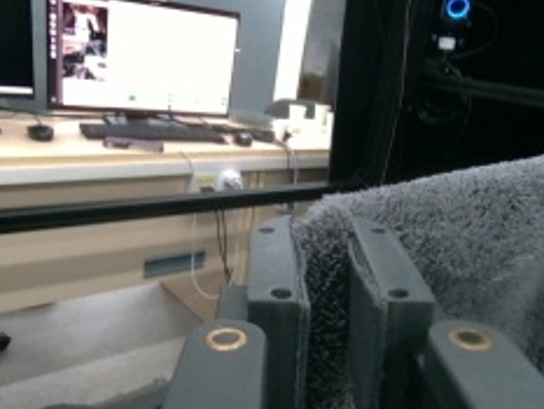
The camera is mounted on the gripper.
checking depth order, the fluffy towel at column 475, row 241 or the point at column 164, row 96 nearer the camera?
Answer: The fluffy towel at column 475, row 241 is closer.
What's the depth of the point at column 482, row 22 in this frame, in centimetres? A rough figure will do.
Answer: Maybe 136 cm.
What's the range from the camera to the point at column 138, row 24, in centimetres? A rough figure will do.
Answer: 161 cm from the camera.
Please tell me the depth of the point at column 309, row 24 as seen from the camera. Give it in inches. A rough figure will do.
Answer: Around 231 in.
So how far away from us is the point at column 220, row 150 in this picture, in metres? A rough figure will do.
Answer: Depth: 1.55 m.
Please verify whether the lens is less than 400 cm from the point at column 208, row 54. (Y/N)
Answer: Y.
